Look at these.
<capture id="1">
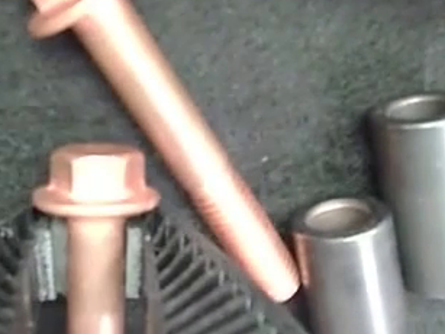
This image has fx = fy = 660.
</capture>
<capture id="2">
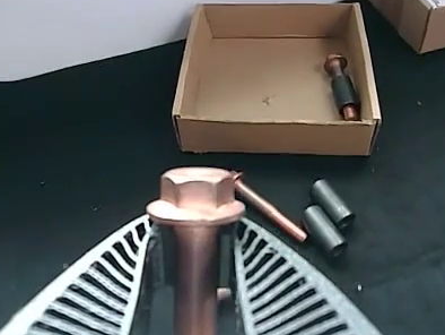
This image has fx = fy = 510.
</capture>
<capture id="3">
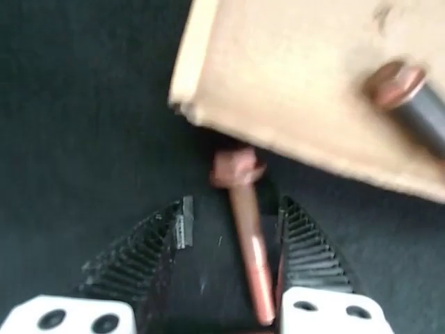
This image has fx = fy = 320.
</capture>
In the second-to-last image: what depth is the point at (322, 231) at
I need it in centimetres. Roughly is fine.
approx. 35 centimeters
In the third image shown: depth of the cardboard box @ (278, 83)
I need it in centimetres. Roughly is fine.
approx. 12 centimeters
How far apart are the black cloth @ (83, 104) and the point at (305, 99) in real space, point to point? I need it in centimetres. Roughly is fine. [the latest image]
approx. 9 centimeters
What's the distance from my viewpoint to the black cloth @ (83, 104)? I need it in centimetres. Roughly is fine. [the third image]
approx. 12 centimeters
